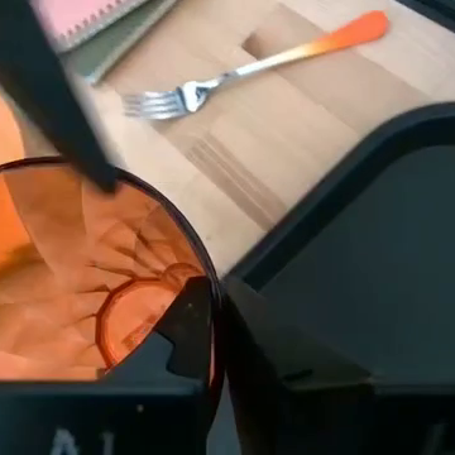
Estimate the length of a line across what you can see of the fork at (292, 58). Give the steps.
True size ~ 20.8 cm
Edges: (127, 115), (386, 26)
Size in pixels = sqrt((386 - 127)**2 + (115 - 26)**2) = 274 px
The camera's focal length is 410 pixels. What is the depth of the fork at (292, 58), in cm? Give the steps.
Depth = focal length * true size / size in pixels = 410 * 20.8 / 274 = 31.1 cm
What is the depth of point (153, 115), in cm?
34.3
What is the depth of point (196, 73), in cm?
33.8
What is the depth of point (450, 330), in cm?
23.7
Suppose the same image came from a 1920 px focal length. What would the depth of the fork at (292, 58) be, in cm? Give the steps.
Depth = focal length * true size / size in pixels = 1920 * 20.8 / 274 = 145.8 cm
